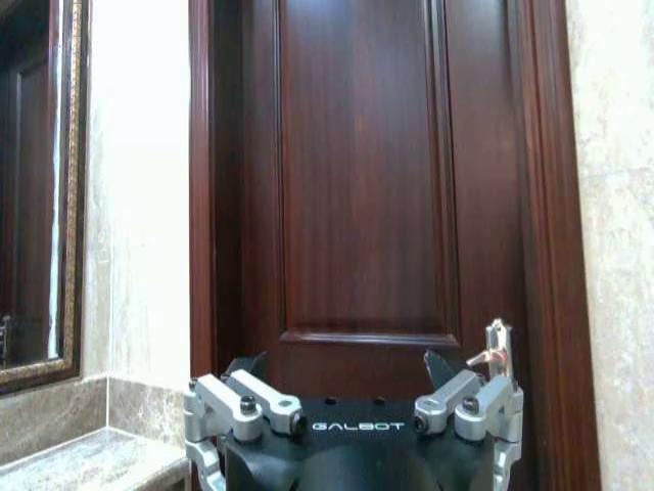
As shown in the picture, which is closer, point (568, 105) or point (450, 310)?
point (568, 105)

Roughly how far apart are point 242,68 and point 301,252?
437 millimetres

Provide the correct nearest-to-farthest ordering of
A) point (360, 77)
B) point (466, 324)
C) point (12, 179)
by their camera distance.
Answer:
point (466, 324)
point (360, 77)
point (12, 179)

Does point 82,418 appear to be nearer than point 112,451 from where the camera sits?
No

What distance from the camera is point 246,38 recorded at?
3.044 feet

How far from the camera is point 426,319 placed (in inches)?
26.41

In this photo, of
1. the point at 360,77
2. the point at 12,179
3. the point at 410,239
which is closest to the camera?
the point at 410,239

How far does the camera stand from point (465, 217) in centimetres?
64.4

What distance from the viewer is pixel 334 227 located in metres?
0.776

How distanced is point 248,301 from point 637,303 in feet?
2.502

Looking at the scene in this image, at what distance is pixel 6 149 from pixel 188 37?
4.284ft

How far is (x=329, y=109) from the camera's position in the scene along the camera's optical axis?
79.7 centimetres

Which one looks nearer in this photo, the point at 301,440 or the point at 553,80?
the point at 301,440

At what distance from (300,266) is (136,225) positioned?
53.1 cm

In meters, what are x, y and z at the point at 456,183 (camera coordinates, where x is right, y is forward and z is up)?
(0.246, 0.655, 0.098)

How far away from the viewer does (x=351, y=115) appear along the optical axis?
77.1 centimetres

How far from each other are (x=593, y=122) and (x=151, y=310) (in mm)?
1016

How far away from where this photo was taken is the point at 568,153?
0.479 meters

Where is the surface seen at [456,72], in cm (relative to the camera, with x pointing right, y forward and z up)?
(25.0, 66.5, 26.6)

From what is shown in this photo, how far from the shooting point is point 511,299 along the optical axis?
59.8 centimetres

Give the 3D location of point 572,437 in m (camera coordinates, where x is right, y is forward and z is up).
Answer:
(0.335, 0.460, -0.195)

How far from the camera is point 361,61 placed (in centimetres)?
76.6

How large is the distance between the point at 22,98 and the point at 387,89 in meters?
1.739
